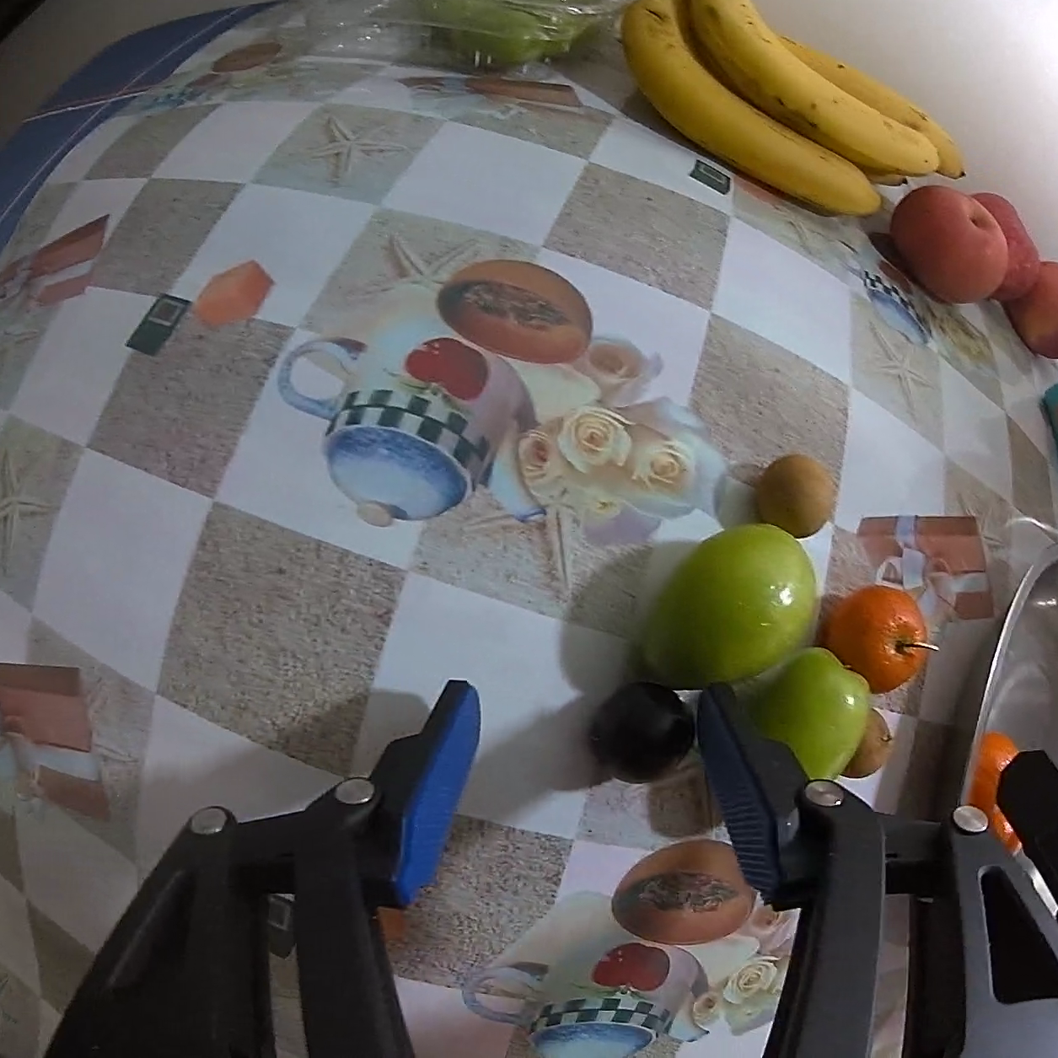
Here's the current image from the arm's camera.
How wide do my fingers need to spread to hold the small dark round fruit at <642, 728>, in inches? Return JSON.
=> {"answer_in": 1.1}
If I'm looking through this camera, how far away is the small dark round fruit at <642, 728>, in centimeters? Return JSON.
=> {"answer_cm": 12.4}
